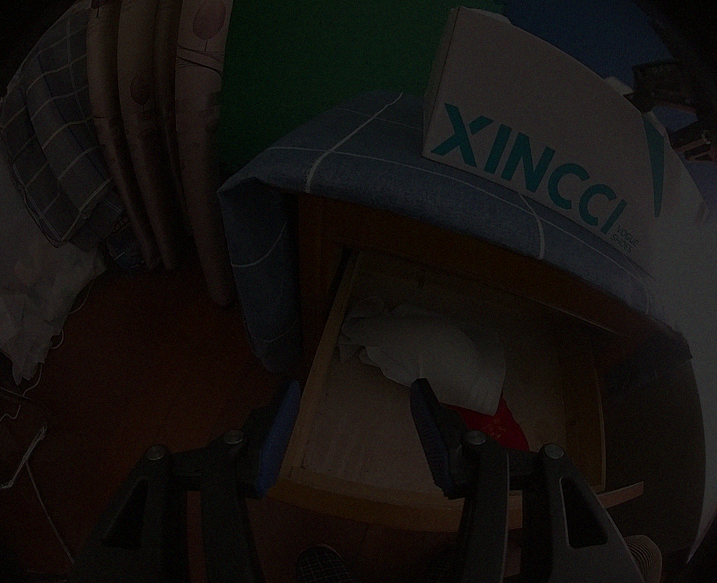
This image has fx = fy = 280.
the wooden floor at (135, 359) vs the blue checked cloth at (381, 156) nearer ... blue checked cloth
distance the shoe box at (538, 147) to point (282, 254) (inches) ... 8.4
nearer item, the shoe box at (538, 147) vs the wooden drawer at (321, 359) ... shoe box
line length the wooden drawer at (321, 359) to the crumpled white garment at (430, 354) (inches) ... 3.8
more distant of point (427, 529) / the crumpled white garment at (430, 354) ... crumpled white garment at (430, 354)
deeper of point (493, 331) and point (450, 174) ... point (493, 331)
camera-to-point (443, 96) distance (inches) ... 4.7
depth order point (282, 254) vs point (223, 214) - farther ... point (282, 254)
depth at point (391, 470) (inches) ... 9.4
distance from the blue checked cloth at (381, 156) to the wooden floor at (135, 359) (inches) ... 26.5
